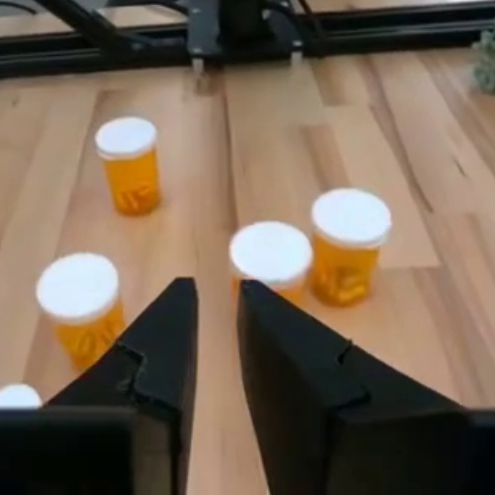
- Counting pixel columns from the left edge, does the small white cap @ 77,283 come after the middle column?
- no
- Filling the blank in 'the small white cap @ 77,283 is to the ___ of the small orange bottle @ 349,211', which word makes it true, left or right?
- left
